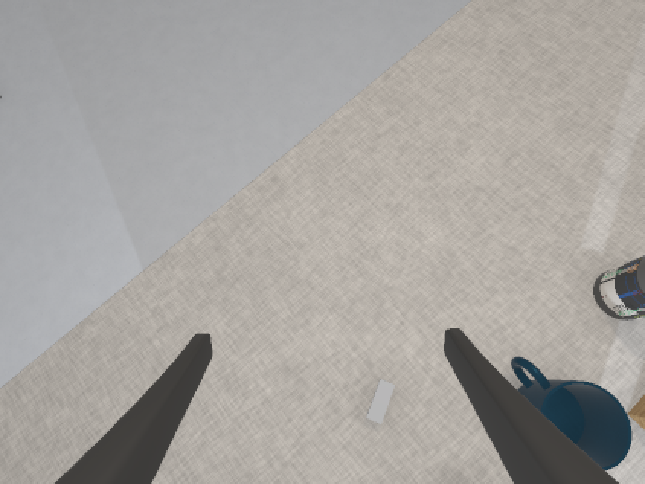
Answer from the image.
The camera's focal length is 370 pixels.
Is the separation between pixel (197,200) and the camera under 3 ft? Yes or no?
=> no
Please tell me the depth of the mug near (580,413) as seen from the camera. Report lengths in feet.
=> 1.4
Check if the block near (380,402) is closer to camera than pixel (166,245). Yes or no?
=> yes
Out of pixel (84,90) and pixel (345,451), which one is the farther away?
=> pixel (84,90)
Find the real distance, not the image one, between the block near (380,402) and the mug near (580,413). Report lengths in feet.
=> 0.7
For this image, is pixel (352,23) less than 9 ft away from the camera? Yes or no?
=> yes
Let me check the distance from pixel (84,90) to pixel (113,41). Report lengths in feet.
=> 1.0
Where along the depth axis is pixel (284,194), counting from the camera? Report lengths in feet.
=> 1.8
